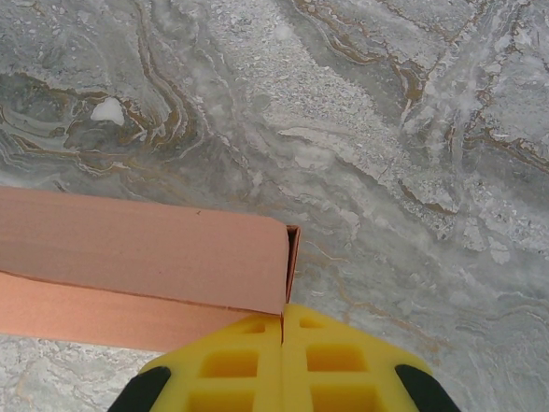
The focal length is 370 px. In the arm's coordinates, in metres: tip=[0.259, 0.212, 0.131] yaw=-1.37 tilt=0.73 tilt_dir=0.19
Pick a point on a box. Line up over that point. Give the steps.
Box: pixel (86, 269)
Where the gripper would land: (279, 311)
Gap right in the picture ≈ -0.049 m
Gap up in the picture ≈ 0.014 m
Picture right, in the arm's axes = (cos(yaw), sin(yaw)) = (cos(-1.37), sin(-1.37)) = (0.199, -0.980)
Picture up, in the arm's axes = (-sin(yaw), cos(yaw)) = (0.980, 0.199)
Move = gap right × picture right + gap up × picture up = -0.049 × (0.199, -0.980) + 0.014 × (0.980, 0.199) = (0.004, 0.051) m
New position = tip + move = (0.259, 0.212) + (0.004, 0.051) = (0.263, 0.263) m
Distance to move = √(0.004² + 0.051²) = 0.051 m
Lined up before moving (within 0.02 m)? 0.051 ≥ 0.02, so no
